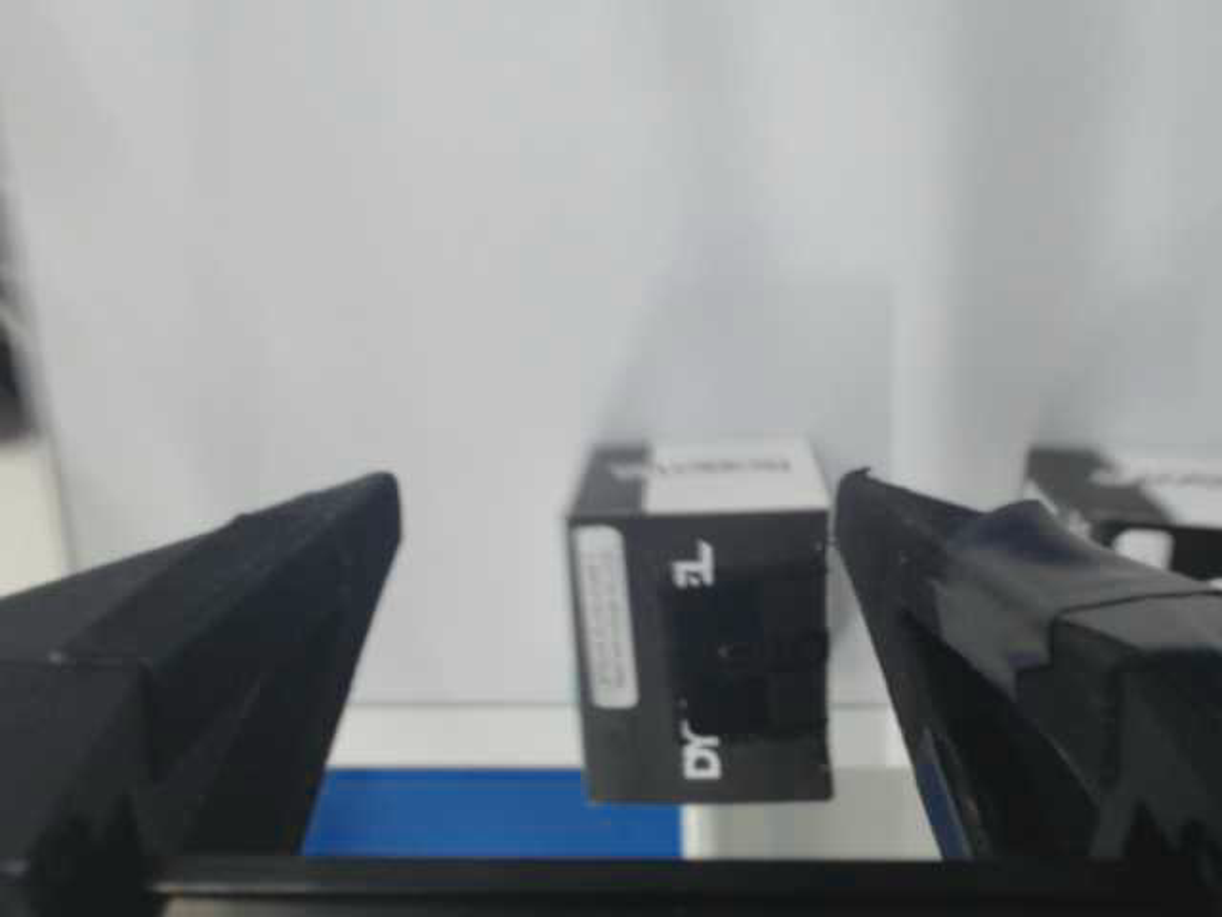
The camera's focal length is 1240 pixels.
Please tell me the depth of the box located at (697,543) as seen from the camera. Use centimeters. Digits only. 22.3
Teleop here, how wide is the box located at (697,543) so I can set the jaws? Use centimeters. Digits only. 4.6
